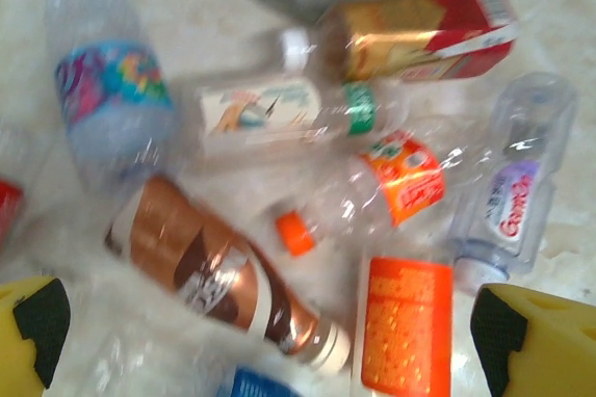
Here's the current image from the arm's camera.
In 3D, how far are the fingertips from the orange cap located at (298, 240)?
about 17.9 cm

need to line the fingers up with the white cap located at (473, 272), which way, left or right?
right

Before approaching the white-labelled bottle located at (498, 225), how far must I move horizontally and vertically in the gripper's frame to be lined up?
right 15.1 cm, down 8.9 cm

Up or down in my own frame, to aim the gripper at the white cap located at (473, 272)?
down

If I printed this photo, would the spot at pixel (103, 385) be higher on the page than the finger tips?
no

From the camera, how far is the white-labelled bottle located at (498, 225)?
about 26.8 cm

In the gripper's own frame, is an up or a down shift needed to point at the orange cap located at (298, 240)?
down

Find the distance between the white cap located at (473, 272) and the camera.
about 26.9 cm

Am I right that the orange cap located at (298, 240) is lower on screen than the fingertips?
no

